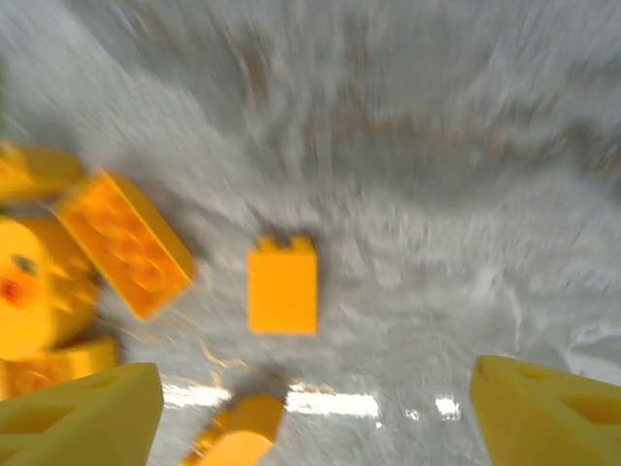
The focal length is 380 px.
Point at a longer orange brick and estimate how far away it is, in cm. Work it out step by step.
Location: (126, 242)
Opposite edges: (95, 265), (160, 213)
Size in pixels = sqrt((160 - 95)^2 + (265 - 213)^2) = 83 px
Real size ≈ 3.6 cm
Depth = focal length * real size / size in pixels = 380 * 3.6 / 83 = 16.5 cm
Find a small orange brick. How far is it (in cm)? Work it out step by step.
Location: (282, 286)
Opposite edges: (247, 285), (317, 285)
Size in pixels = 317 - 247 = 70 px
Real size ≈ 3.2 cm
Depth = focal length * real size / size in pixels = 380 * 3.2 / 70 = 17.4 cm
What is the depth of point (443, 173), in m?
0.177
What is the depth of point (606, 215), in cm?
17.2
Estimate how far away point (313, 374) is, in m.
0.189
